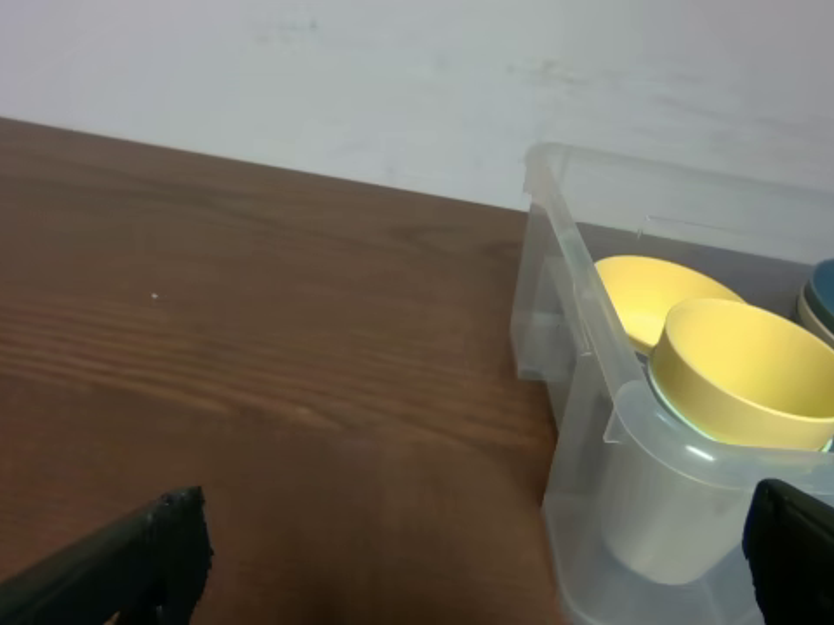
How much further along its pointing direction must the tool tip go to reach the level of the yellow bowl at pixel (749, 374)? 134mm
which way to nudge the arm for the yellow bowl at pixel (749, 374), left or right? right
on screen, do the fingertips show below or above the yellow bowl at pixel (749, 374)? below
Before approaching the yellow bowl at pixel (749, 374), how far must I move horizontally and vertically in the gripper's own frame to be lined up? 121mm to the right, then 57mm down
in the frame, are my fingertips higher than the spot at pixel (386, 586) yes
